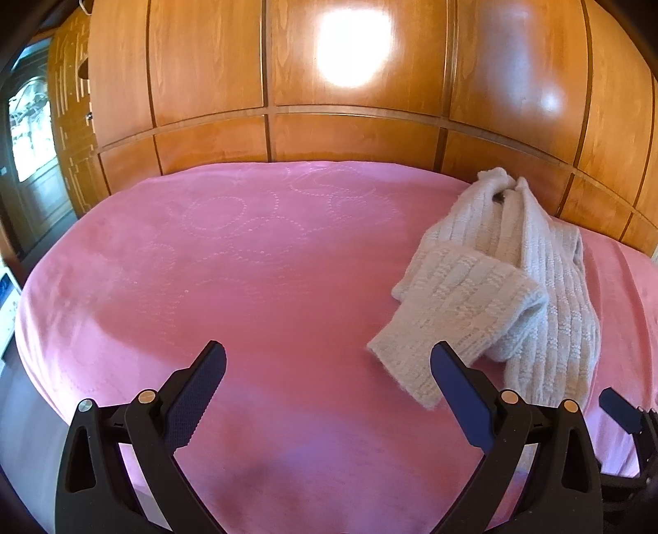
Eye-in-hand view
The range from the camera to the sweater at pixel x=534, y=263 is 182mm.
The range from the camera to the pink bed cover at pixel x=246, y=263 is 263mm.
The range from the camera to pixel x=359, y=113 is 393mm.
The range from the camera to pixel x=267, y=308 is 215mm.
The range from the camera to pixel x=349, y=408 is 151mm.
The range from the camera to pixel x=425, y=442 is 129mm.
